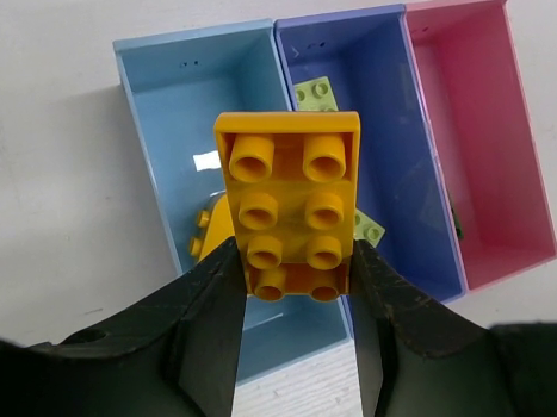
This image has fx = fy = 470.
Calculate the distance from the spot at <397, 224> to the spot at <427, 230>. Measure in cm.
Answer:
3.2 cm.
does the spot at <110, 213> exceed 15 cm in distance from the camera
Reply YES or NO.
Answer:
YES.
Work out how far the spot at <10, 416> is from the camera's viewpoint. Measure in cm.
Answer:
4.2 cm.
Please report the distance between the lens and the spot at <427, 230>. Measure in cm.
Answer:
27.5 cm.
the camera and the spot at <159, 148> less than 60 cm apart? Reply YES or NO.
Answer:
YES.
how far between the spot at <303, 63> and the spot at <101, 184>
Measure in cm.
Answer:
14.4 cm.
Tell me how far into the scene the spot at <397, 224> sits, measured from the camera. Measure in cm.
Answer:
30.6 cm.
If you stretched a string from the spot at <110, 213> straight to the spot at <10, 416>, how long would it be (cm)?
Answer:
24.6 cm.
